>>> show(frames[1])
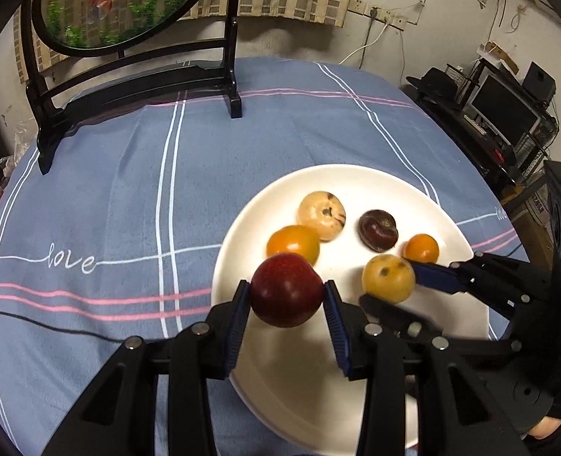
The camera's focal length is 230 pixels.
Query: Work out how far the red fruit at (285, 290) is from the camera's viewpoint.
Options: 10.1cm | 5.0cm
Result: 10.1cm
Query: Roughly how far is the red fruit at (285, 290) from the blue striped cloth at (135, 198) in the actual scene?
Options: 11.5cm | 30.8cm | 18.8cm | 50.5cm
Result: 18.8cm
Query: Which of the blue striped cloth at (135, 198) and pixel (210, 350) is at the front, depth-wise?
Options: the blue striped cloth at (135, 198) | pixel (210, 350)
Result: pixel (210, 350)
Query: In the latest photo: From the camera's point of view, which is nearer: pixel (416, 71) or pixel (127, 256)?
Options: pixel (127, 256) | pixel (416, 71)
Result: pixel (127, 256)
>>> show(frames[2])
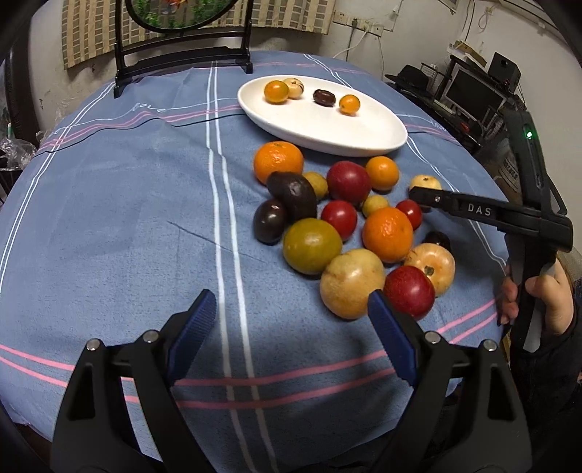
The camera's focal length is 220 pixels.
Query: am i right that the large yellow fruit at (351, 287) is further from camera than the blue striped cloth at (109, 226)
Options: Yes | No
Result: No
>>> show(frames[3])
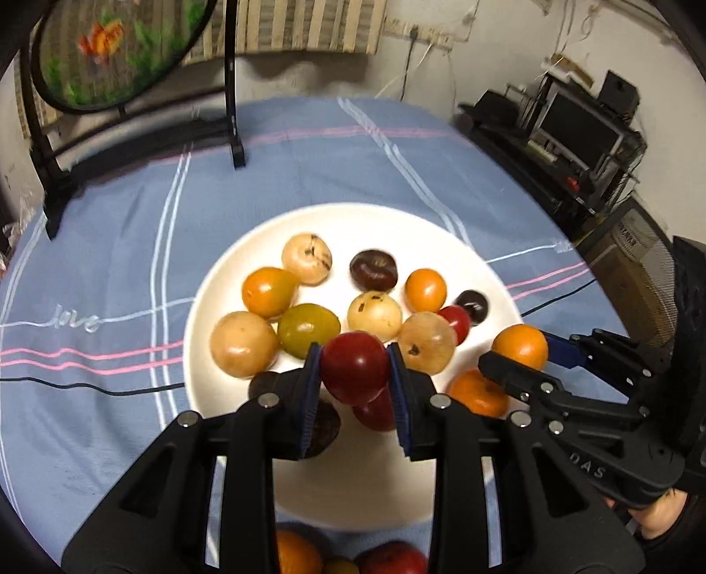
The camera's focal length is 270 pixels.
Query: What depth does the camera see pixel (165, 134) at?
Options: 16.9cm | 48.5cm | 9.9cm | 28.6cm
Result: 28.6cm
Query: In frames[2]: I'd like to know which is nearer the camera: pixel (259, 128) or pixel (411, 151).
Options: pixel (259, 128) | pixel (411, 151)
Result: pixel (259, 128)
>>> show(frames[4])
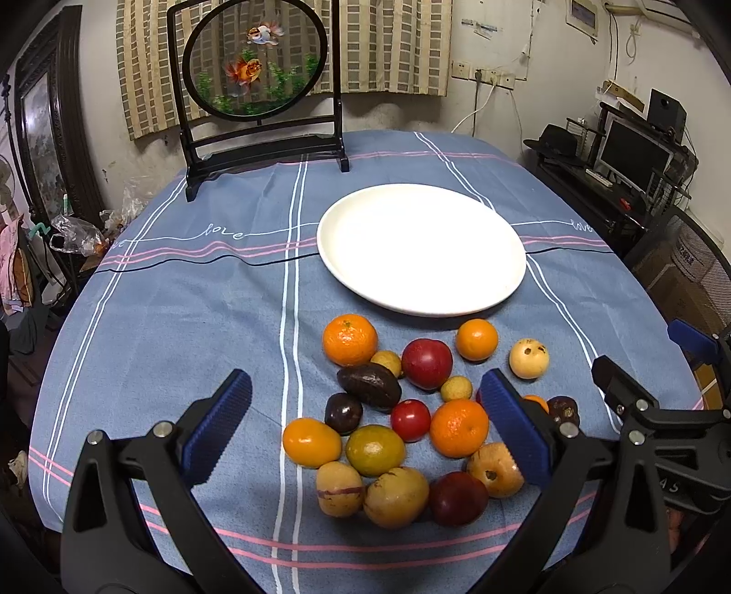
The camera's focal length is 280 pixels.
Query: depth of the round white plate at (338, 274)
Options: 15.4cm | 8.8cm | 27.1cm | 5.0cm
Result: 27.1cm
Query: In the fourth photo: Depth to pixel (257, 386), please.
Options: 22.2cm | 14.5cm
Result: 22.2cm
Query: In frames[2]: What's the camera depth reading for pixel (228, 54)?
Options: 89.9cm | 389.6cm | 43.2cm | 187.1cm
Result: 43.2cm
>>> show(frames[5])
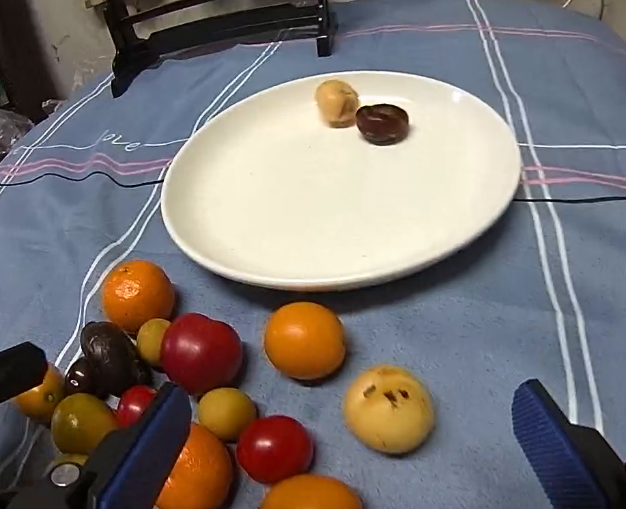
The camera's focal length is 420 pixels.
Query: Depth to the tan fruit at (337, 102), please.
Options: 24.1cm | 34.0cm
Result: 34.0cm
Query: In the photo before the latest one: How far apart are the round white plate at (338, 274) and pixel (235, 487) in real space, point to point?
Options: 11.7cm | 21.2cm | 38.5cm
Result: 21.2cm
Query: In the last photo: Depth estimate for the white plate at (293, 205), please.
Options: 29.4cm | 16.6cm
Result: 29.4cm
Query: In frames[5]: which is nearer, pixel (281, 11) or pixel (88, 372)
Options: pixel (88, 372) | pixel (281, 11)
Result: pixel (88, 372)
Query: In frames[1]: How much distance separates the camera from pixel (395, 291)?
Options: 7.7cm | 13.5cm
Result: 13.5cm
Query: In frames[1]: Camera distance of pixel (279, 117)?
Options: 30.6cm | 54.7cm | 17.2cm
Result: 30.6cm
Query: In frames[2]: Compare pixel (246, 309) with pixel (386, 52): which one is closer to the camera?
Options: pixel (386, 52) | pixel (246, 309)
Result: pixel (246, 309)
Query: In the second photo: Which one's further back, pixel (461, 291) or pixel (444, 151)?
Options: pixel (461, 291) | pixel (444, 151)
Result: pixel (444, 151)
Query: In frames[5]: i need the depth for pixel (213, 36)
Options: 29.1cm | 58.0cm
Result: 58.0cm
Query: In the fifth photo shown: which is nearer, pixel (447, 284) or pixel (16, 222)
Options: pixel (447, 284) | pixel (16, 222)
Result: pixel (447, 284)
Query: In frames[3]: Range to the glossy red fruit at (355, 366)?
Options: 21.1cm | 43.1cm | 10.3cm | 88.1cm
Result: 10.3cm
